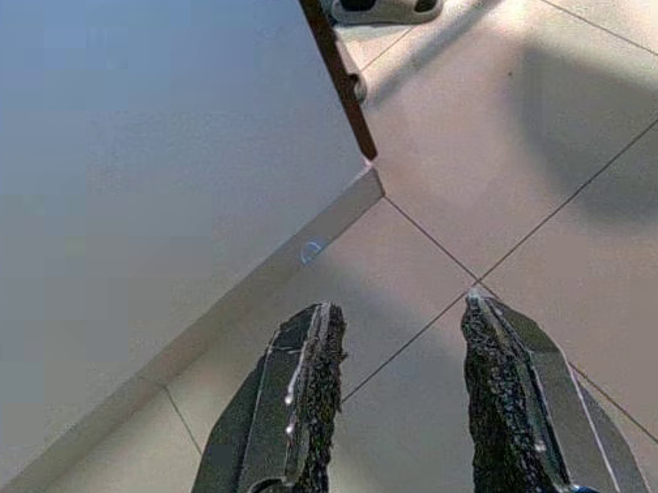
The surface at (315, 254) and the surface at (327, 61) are 33.4 centimeters apart.
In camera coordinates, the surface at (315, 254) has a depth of 93.0 centimeters.
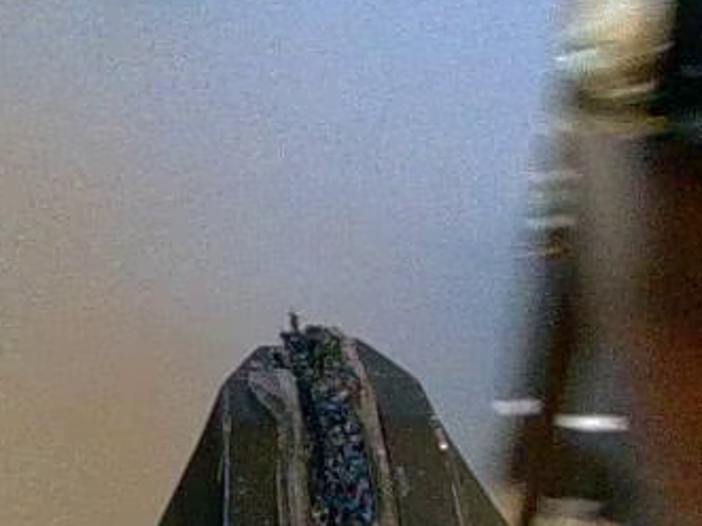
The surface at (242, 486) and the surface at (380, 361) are 2.4 centimeters apart.
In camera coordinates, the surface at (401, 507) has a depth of 7.6 centimeters.
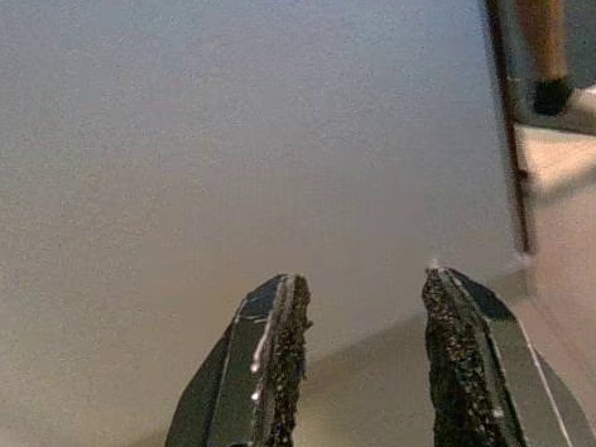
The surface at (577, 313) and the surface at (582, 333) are 3.9 centimeters apart.
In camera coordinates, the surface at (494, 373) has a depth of 7.5 centimeters.
